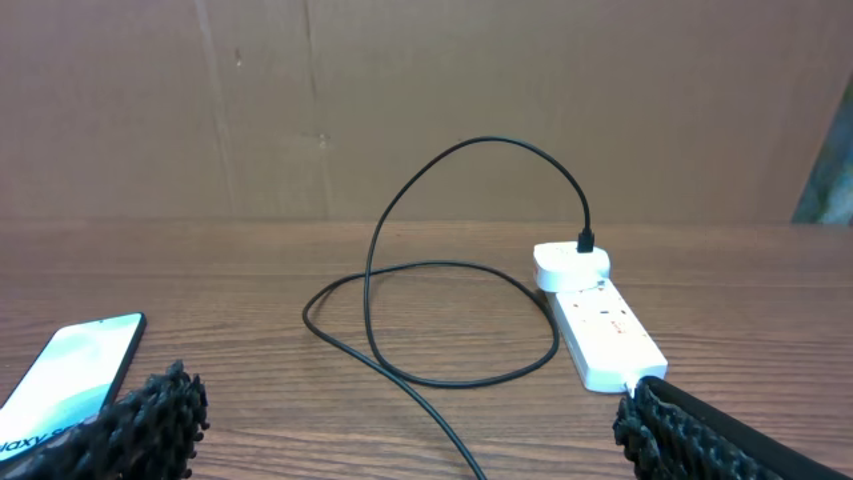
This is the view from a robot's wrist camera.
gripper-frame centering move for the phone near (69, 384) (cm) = 28.3 to the left, 17.7 down
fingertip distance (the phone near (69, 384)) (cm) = 38.3
